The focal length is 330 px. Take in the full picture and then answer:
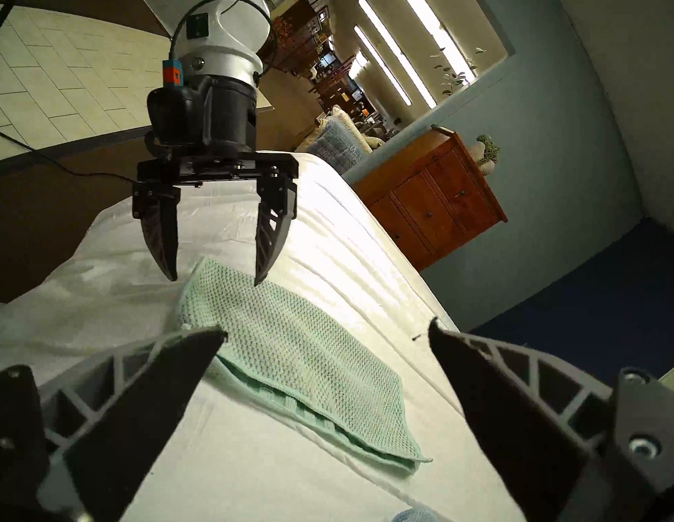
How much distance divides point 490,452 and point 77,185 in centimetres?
143.3

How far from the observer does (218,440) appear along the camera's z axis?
188 millimetres

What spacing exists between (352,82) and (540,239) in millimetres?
4341

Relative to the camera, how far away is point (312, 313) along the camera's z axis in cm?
34.7

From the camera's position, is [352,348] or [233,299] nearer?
[233,299]

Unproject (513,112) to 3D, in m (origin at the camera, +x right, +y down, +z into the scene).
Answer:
(1.192, -0.986, 2.074)

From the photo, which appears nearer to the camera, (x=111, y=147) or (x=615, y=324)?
(x=111, y=147)

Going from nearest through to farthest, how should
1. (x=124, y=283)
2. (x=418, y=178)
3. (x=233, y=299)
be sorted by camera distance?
(x=233, y=299) → (x=124, y=283) → (x=418, y=178)

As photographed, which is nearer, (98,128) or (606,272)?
(98,128)

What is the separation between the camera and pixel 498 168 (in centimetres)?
224.6

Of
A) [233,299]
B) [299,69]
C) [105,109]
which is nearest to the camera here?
[233,299]

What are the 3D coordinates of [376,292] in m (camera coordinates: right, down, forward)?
(0.070, 0.055, 0.574)

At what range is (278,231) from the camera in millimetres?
264

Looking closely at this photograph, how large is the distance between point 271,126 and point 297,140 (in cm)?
57.3

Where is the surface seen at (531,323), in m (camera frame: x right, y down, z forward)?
(1.558, 0.509, 2.577)

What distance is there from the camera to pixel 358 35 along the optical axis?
4.739 metres

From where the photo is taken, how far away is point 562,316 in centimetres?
242.6

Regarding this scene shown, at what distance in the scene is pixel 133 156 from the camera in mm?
1431

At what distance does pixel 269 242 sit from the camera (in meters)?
0.266

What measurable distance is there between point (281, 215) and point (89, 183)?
1.267 m

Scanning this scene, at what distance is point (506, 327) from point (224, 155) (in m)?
2.957

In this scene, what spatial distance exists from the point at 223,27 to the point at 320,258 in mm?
310

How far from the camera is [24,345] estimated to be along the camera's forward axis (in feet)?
0.820
